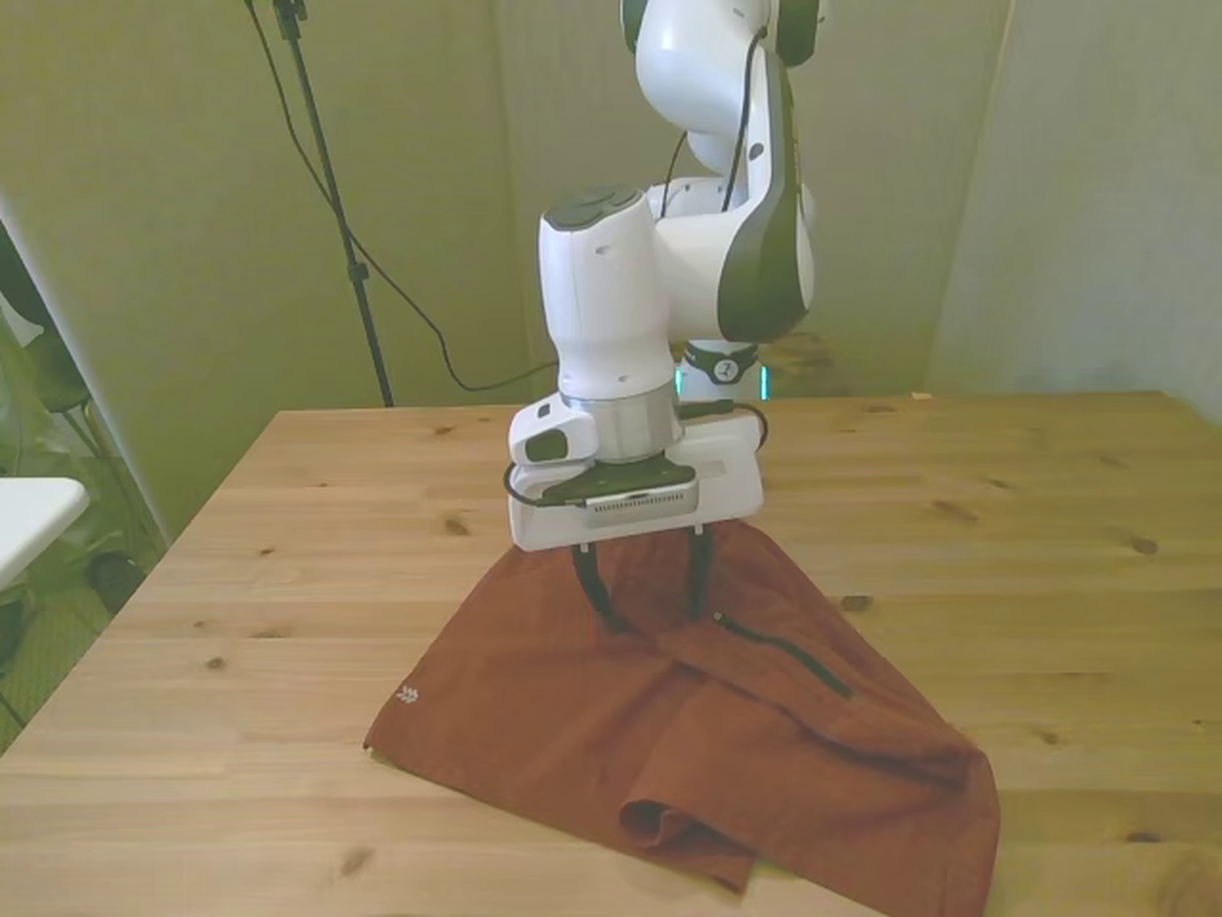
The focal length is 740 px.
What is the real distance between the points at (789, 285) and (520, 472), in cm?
23.7
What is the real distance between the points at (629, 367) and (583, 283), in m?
0.066
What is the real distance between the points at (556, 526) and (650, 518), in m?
0.074
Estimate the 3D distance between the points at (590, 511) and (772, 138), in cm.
31.7
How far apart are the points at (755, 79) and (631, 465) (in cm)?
32.4
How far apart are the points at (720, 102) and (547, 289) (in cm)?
24.7
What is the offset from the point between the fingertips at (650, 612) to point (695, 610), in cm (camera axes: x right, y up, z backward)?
3.9, 0.4, 1.2
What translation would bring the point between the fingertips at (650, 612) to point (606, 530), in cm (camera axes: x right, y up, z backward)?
-3.8, 7.7, 5.8
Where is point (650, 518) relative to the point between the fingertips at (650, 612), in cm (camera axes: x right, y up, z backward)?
-0.3, 8.6, 6.1
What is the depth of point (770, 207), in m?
0.537
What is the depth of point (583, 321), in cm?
49.4
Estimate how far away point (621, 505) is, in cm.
58.0
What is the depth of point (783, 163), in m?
0.557
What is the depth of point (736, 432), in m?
0.561
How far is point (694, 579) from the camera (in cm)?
62.2
